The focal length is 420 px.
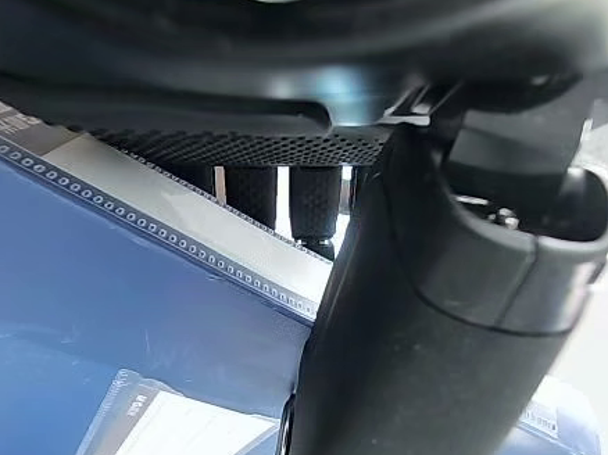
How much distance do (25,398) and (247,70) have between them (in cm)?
11.9

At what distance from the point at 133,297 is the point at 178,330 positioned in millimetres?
14

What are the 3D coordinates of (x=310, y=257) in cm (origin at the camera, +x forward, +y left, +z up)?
(11.3, -0.2, -0.8)

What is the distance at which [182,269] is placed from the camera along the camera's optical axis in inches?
3.47

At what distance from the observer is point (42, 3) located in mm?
49

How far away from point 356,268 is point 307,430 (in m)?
0.038

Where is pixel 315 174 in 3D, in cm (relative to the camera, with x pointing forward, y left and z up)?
(12.8, -0.4, 1.6)

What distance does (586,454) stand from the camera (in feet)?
0.408

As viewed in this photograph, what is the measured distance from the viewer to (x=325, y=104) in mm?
59

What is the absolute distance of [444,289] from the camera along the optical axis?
5.7cm

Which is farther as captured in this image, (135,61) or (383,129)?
(383,129)

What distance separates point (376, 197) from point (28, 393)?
11.6 centimetres

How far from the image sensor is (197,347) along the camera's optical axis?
0.342 feet

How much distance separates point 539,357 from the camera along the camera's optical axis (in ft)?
0.202

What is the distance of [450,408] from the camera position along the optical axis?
0.067 m

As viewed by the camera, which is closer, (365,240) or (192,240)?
(365,240)

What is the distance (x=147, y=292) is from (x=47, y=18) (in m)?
0.058

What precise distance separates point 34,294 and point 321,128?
0.271 ft

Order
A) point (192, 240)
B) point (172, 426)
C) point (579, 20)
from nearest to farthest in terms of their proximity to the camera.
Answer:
point (579, 20)
point (192, 240)
point (172, 426)

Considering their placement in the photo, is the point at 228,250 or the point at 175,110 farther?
the point at 228,250

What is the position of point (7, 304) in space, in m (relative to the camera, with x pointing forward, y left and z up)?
(0.101, 0.073, -0.019)

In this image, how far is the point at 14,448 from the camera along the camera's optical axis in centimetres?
13.2

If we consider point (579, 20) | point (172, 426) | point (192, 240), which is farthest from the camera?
point (172, 426)
